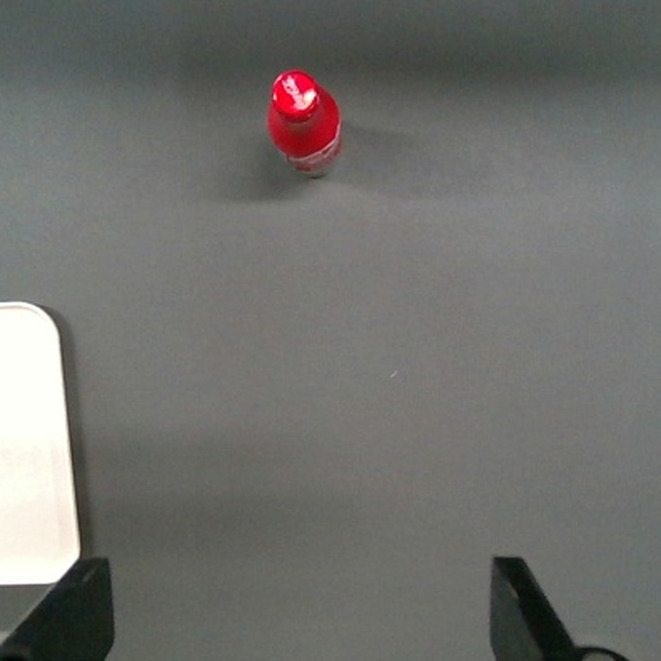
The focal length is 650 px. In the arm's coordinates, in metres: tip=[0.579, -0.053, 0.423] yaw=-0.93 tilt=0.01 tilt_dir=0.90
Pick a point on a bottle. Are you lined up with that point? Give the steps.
Bottle: at (302, 112)
Where the gripper would land: (327, 350)
Offset right in the image: about -0.009 m
Offset up in the image: about 0.167 m
Image right, in the arm's axes = (cos(yaw), sin(yaw)) = (cos(-0.93), sin(-0.93)) = (0.598, -0.802)
Image up, in the arm's axes = (-sin(yaw), cos(yaw)) = (0.802, 0.598)
Move = offset right * image right + offset up * image up = -0.009 * (0.598, -0.802) + 0.167 * (0.802, 0.598) = (0.129, 0.107) m
New position = tip + move = (0.579, -0.053) + (0.129, 0.107) = (0.708, 0.054) m
Distance to move = sqrt(0.129^2 + 0.107^2) = 0.168 m
Lined up (within 0.02 m)? 0.168 >= 0.02, so no
